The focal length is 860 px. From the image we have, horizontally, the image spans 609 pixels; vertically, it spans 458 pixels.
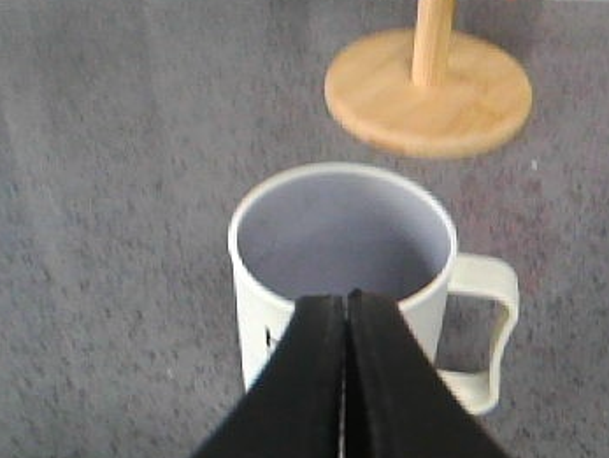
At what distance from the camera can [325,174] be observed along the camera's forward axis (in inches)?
13.65

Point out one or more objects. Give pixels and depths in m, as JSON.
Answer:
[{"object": "cup", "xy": [344, 250], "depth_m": 0.374}]

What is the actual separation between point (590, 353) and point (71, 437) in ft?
0.757

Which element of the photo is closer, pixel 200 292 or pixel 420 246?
pixel 420 246

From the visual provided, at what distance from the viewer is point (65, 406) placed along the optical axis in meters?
0.384

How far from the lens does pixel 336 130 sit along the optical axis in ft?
1.726

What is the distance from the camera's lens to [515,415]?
0.377 meters

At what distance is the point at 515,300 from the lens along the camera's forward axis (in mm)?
318

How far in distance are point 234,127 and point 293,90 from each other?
54 mm

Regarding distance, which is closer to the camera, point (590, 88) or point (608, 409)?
point (608, 409)

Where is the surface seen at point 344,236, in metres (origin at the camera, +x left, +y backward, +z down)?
(-0.017, -0.368, 0.003)

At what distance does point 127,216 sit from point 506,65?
265 millimetres

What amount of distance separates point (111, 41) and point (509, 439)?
0.390 metres

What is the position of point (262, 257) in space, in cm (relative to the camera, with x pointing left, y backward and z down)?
(1.7, -35.1, 1.1)

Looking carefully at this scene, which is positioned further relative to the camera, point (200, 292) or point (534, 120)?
point (534, 120)

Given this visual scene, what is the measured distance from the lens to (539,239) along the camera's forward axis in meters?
0.455

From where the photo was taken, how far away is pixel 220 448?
0.258 ft

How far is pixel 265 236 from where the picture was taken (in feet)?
1.141
